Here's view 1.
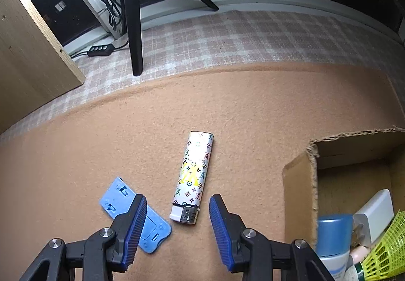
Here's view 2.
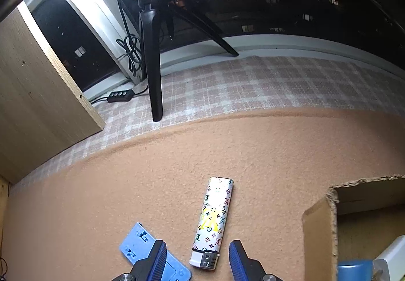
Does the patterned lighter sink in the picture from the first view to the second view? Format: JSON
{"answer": "yes"}
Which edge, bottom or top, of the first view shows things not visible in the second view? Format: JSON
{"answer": "bottom"}
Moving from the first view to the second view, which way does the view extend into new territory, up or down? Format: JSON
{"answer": "up"}
